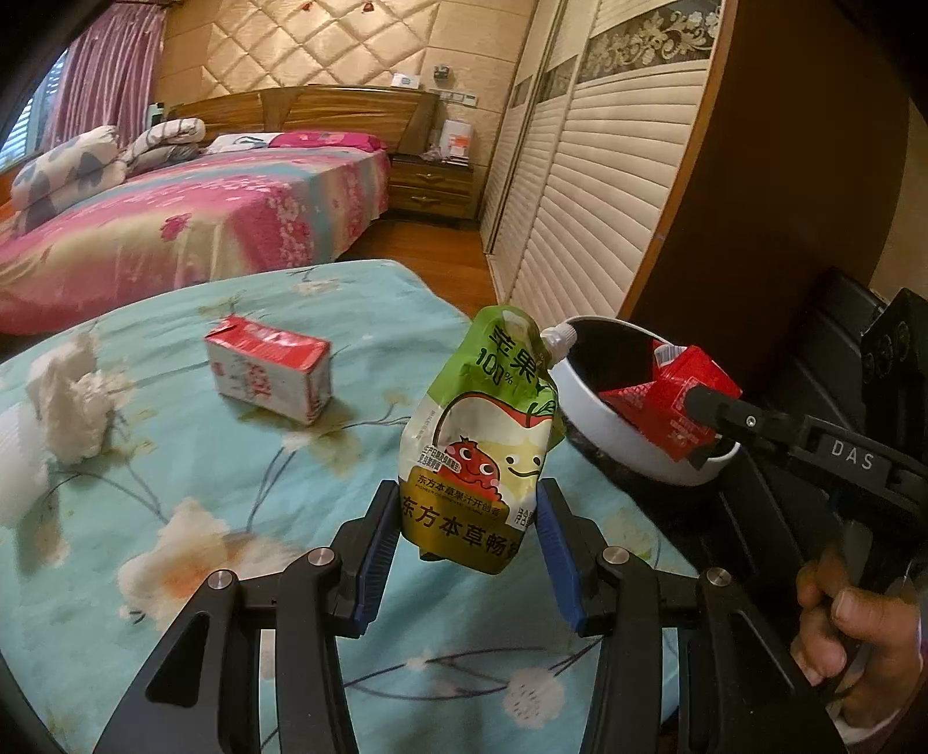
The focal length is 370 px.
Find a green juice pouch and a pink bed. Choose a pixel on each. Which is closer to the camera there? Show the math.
Green juice pouch: pixel (488, 441), depth: about 11.7 cm
Pink bed: pixel (174, 227), depth: about 43.2 cm
Comparison: 11.7 < 43.2
Closer: green juice pouch
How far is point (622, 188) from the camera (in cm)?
55.4
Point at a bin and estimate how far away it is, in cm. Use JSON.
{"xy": [604, 430], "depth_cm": 23.0}
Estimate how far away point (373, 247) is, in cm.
157.8
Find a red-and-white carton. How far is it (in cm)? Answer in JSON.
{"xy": [270, 369], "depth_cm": 18.7}
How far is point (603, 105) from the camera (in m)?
0.608
